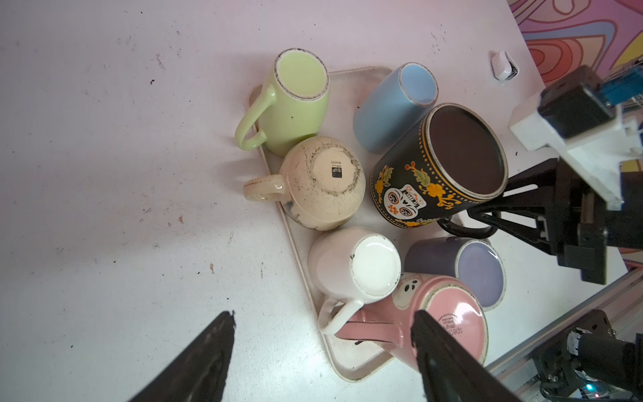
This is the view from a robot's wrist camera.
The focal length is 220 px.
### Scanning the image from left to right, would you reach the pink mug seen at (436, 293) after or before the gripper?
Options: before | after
after

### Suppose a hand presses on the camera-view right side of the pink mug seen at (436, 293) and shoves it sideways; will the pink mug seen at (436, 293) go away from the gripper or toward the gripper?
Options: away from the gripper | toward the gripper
toward the gripper

